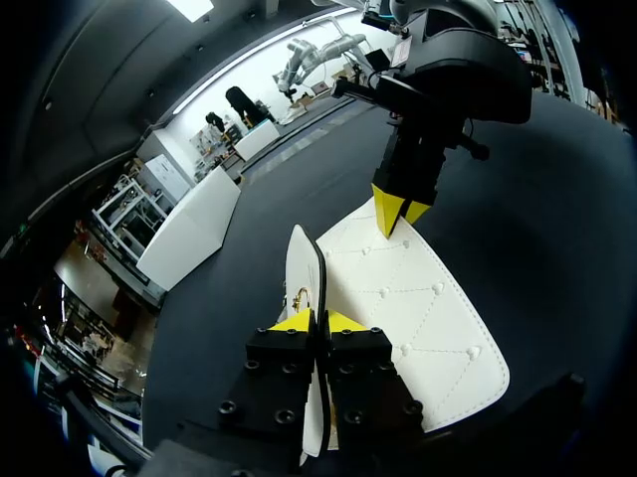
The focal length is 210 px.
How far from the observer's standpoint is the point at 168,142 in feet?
14.534

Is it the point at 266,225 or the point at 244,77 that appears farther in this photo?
the point at 244,77

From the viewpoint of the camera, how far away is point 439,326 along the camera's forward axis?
10.1cm

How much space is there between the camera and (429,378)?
8.5 centimetres

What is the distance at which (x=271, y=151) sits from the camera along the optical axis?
119.8cm

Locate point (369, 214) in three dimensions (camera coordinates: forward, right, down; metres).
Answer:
(0.201, 0.050, -0.023)

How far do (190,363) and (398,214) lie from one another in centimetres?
39.4

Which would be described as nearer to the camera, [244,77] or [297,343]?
[297,343]

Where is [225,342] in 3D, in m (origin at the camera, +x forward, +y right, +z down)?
(0.268, -0.140, 0.159)

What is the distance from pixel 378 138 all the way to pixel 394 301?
448 mm

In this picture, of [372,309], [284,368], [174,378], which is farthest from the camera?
[174,378]

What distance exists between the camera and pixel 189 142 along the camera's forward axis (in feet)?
15.629

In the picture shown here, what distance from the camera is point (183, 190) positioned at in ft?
14.912

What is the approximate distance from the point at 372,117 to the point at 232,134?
5427 mm

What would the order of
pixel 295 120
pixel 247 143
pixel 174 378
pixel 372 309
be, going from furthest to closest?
pixel 295 120
pixel 247 143
pixel 174 378
pixel 372 309

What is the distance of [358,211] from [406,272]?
0.093 m

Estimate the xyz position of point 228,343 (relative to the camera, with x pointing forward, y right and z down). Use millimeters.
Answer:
(263, -133, 157)

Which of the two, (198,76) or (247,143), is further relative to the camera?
(198,76)

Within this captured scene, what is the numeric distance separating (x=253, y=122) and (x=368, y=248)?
5373 millimetres

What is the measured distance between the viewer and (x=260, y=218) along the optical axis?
504 mm

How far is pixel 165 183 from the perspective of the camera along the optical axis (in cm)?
402.2

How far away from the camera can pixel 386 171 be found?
15.2 centimetres

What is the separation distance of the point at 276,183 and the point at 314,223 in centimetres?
33.5
